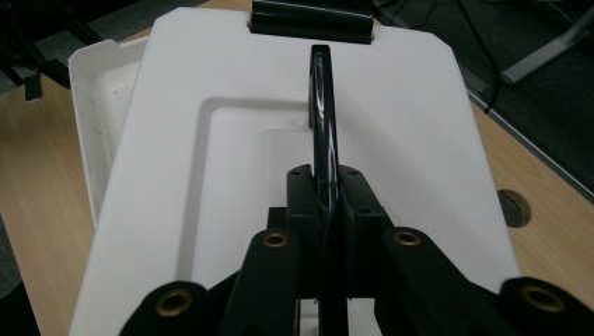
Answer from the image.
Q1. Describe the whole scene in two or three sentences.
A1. A black gripper holds a thin, dark, glossy object upright between its jaws. Below it is a large white plastic surface with a recessed panel and a black cylindrical piece at its far edge, resting on a light wooden table. Part of another white container shows on the left, and a dark floor with cables and a metal leg is visible at the top right.

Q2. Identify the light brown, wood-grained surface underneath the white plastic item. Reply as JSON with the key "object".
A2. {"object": "table"}

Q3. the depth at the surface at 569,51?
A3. 51.6 inches

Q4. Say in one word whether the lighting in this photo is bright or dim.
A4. Dim

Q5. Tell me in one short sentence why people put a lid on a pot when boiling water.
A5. A lid traps heat so the water boils faster.

